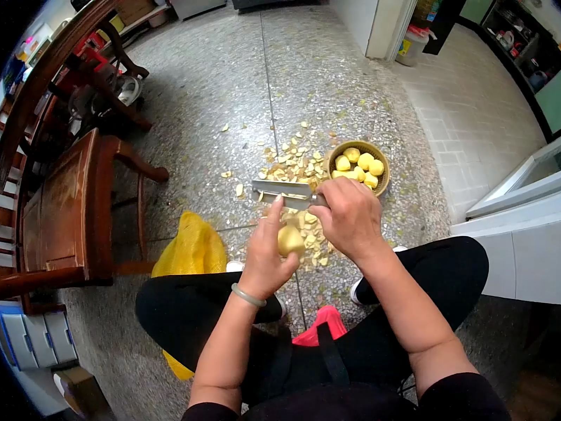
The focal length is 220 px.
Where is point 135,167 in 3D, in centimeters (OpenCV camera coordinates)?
(-55.0, -15.8, 66.1)

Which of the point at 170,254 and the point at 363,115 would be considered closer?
the point at 170,254

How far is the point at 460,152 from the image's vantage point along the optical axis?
71.6 cm

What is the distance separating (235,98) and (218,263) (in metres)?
0.691

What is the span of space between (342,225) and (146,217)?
0.857 m

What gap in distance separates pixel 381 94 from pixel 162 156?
101.7 cm

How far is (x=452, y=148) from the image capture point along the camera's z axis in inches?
28.47

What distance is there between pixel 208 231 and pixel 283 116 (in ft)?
1.709

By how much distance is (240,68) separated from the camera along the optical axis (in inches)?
34.89

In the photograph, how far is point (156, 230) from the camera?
782 millimetres

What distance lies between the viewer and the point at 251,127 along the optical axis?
80.8 cm

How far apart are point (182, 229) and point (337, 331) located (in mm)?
568

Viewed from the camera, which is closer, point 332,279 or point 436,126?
point 332,279

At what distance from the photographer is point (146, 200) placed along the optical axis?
2.671ft

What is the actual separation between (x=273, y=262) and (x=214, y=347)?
0.166 metres

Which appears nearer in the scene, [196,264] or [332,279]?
[196,264]

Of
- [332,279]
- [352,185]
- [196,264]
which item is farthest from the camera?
[332,279]

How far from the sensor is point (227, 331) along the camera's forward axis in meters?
0.273

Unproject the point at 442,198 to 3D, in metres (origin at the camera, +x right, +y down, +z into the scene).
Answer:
(0.631, -0.046, 0.667)

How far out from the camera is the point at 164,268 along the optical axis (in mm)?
617

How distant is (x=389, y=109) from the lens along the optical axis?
758 mm

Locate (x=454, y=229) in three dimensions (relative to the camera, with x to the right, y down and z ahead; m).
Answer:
(0.629, 0.072, 0.591)

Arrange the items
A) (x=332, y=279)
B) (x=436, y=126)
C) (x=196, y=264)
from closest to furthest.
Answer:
(x=196, y=264) → (x=332, y=279) → (x=436, y=126)
